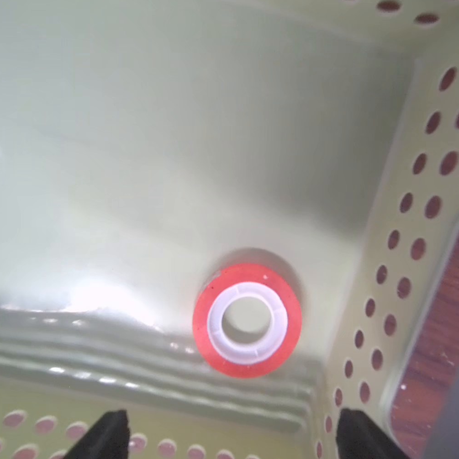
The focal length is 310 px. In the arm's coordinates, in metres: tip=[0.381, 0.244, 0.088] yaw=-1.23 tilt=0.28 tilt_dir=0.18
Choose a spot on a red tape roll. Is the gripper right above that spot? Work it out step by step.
Red tape roll: at (245, 357)
Going straight down, the gripper lands at: (213, 338)
Gap right in the picture: about 0.017 m
Gap up in the picture: about -0.009 m
Picture right, in the arm's axes = (cos(yaw), sin(yaw)) = (cos(-1.23), sin(-1.23)) = (0.334, -0.942)
Picture up, in the arm's axes = (-sin(yaw), cos(yaw)) = (0.942, 0.334)
Move = gap right * picture right + gap up * picture up = 0.017 * (0.334, -0.942) + (-0.009) * (0.942, 0.334) = (-0.003, -0.019) m
New position = tip + move = (0.381, 0.244) + (-0.003, -0.019) = (0.378, 0.225) m
Distance to move = sqrt((-0.003)^2 + (-0.019)^2) = 0.019 m
Lined up (within 0.02 m)? 0.019 < 0.02, so yes
